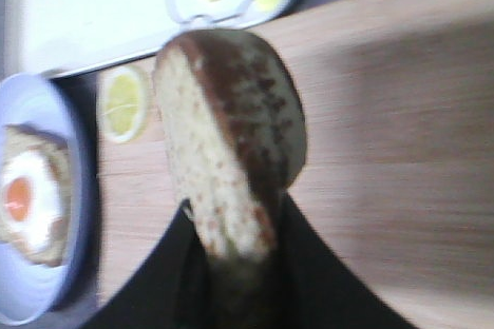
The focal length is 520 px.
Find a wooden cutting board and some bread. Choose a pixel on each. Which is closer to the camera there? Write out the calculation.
Wooden cutting board: pixel (432, 76), depth ~ 23.4 cm
Bread: pixel (44, 147), depth ~ 43.7 cm
Compare the depths: 23.4 < 43.7
Closer: wooden cutting board
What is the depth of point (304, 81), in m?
0.281
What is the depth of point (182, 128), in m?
0.105
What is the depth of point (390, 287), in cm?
23.3
